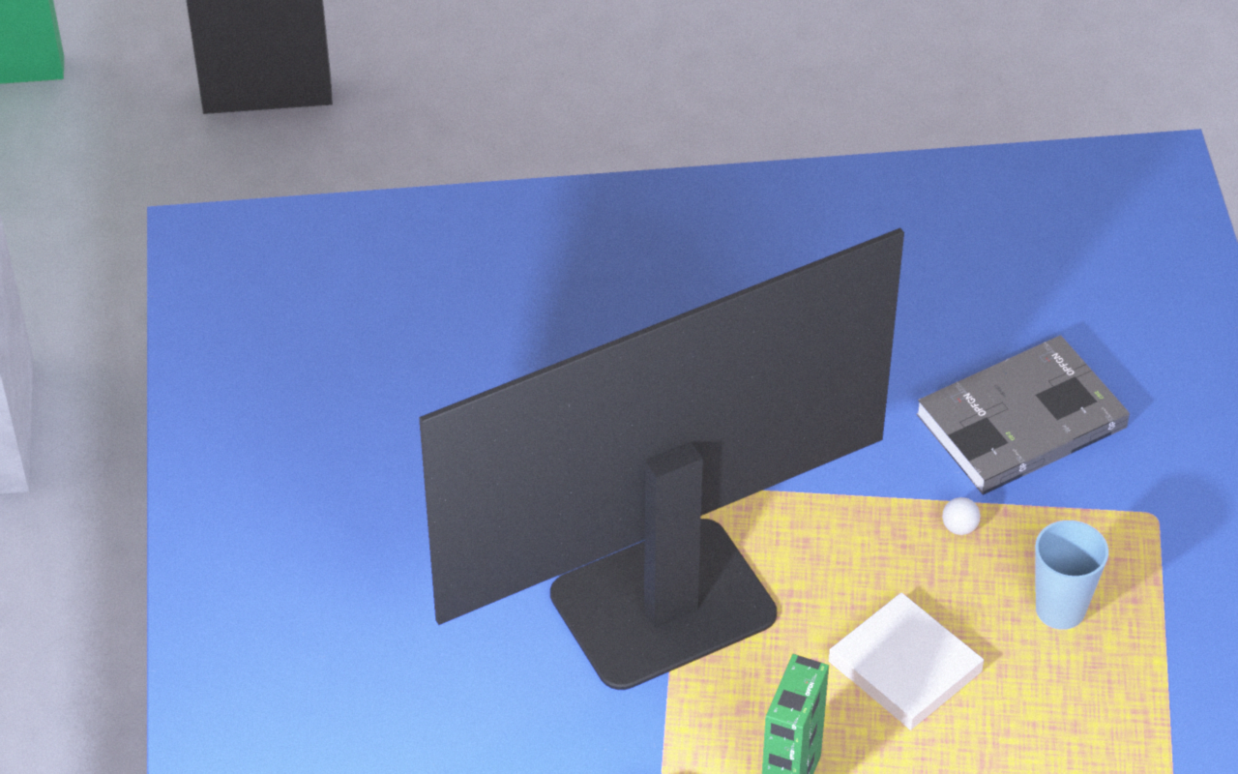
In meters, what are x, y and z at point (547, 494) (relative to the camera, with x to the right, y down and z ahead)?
(-0.074, 0.112, 3.109)

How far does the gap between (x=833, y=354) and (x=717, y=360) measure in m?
0.16

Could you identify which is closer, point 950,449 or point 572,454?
point 572,454

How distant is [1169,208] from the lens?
148.52 inches

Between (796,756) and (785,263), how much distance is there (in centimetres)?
81.1

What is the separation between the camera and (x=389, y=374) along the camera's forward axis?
11.795 feet

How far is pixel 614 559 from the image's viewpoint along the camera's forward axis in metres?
3.40

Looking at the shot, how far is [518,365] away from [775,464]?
454mm

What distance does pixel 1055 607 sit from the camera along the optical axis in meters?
3.31

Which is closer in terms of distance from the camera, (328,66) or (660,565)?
(660,565)

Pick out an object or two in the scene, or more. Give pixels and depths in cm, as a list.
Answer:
- monitor (659,461): 314.7 cm
- box (796,719): 306.6 cm

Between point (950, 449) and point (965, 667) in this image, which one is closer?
point (965, 667)

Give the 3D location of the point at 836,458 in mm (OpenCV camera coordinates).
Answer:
(241, 79, 3324)

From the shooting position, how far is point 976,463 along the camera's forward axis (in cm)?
347.1

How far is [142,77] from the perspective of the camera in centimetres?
504.1

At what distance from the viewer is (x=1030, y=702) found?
3.29 m

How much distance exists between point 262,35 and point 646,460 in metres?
1.93

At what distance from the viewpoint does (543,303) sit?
12.039 feet
